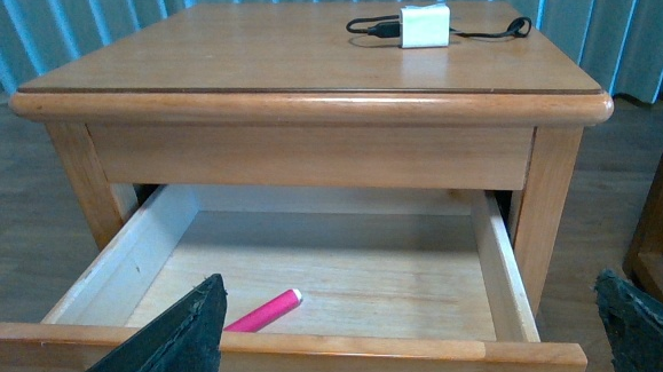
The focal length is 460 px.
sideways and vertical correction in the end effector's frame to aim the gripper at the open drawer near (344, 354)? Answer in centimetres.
The gripper should go 2.1 centimetres to the left and 13.5 centimetres down.
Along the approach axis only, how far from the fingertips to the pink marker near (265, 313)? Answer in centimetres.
Close to 22.3 centimetres.
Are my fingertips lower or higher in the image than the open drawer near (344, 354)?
The fingertips are higher in the image.
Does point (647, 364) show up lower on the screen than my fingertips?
Yes.
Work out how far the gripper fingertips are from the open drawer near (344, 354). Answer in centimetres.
Around 16.5 centimetres to the open drawer near (344, 354).
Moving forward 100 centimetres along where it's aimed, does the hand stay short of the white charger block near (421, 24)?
No.
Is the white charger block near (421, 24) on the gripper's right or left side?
Confirmed: right.
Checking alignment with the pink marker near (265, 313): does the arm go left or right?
The answer is left.
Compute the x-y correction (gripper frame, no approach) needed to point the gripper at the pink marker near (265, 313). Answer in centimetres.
The in-plane displacement from the gripper axis to the pink marker near (265, 313) amounts to 10.1 centimetres to the left and 23.8 centimetres down.
